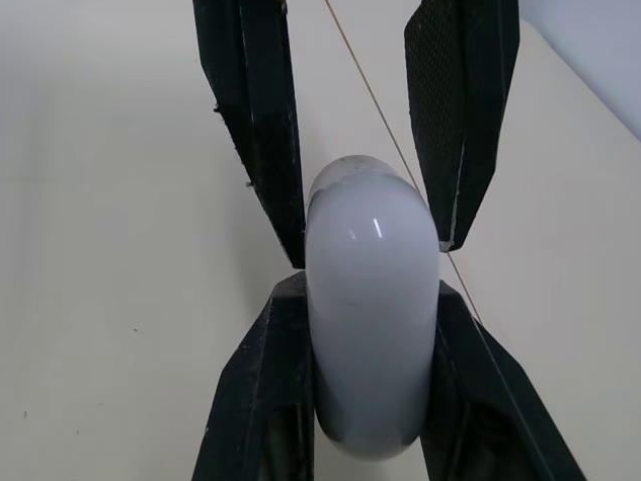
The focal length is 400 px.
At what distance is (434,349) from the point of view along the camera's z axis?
0.219 ft

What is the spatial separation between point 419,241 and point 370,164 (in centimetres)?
2.0

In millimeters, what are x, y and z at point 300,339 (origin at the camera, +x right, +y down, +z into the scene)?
(-3, 16, 64)

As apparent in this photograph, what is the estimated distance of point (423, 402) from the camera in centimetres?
6.6

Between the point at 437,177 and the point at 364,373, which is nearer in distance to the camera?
the point at 364,373

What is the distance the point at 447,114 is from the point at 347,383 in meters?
0.056

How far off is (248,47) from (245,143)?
17mm

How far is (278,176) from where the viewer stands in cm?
7.4

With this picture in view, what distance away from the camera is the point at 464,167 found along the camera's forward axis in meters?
0.077

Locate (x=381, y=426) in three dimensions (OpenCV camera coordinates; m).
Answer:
(0.010, 0.030, 0.063)

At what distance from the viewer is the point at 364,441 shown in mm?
64

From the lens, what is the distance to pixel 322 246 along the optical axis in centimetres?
6.1

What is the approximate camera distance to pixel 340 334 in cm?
6.2

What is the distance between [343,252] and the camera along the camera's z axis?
0.059m

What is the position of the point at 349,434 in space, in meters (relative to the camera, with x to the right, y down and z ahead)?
(0.005, 0.032, 0.064)

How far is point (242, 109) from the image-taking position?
71 millimetres

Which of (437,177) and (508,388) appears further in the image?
(437,177)

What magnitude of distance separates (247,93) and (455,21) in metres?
0.042

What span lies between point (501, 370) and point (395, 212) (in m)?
0.030

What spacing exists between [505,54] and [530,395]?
60 millimetres
